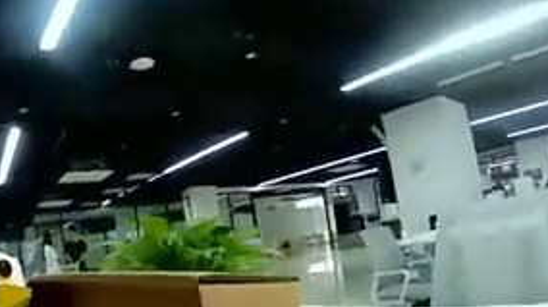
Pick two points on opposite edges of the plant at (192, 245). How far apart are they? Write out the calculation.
True span ≈ 29.6 cm
Edge pixels: (121, 243), (262, 248)
Apparent span = √((262 − 121)² + (248 − 243)²) = 141 px
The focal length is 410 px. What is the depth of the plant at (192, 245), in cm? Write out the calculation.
Distance from the camera = focal length × true span / apparent span = 410 × 29.6 / 141 = 86.1 cm
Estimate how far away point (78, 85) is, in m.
3.458
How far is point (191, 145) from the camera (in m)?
5.279
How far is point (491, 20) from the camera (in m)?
2.717
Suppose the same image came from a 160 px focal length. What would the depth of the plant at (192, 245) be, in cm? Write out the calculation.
Distance from the camera = focal length × true span / apparent span = 160 × 29.6 / 141 = 33.6 cm
